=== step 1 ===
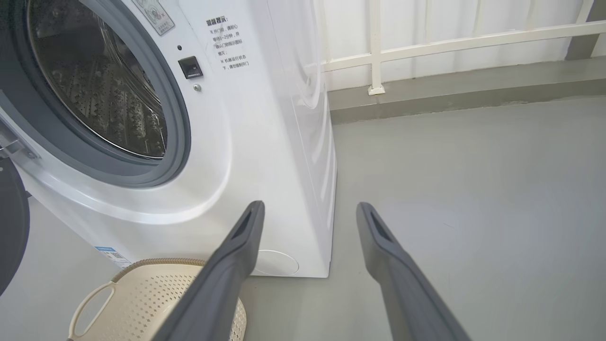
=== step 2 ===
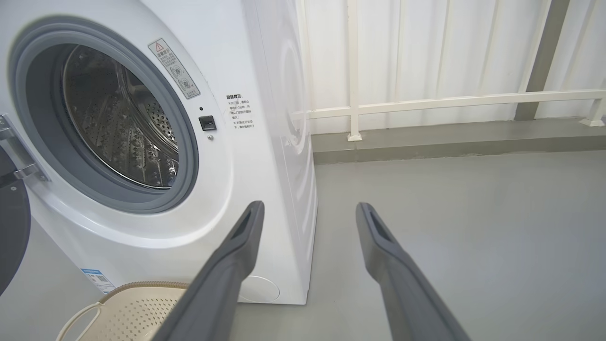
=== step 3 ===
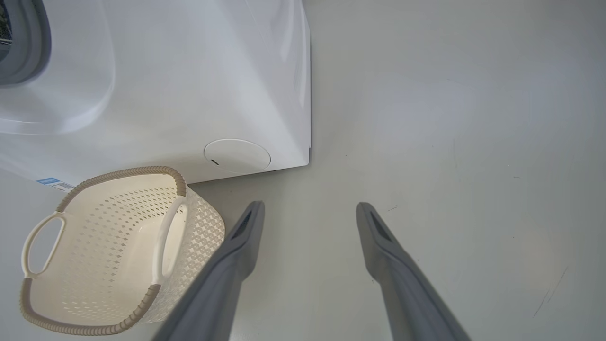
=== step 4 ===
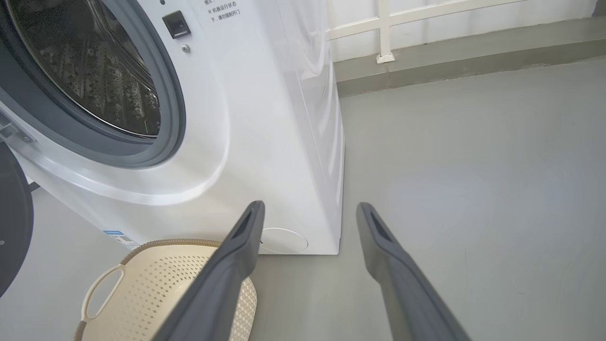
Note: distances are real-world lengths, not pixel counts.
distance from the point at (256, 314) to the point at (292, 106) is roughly 403 mm
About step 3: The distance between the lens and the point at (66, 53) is 230 mm.
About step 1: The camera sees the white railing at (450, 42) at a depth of 862 mm.
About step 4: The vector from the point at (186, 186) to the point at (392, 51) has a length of 992 mm.
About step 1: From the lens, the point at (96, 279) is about 632 mm away.
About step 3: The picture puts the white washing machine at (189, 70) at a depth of 232 mm.
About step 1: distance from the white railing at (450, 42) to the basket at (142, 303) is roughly 1249 mm
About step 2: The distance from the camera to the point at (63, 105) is 431 mm.
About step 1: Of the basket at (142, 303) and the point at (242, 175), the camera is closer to the point at (242, 175).
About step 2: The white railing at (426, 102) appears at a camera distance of 1030 mm.
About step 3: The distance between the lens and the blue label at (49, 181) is 449 mm.
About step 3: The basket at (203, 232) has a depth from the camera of 335 mm.
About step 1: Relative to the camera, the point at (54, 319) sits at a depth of 556 mm.
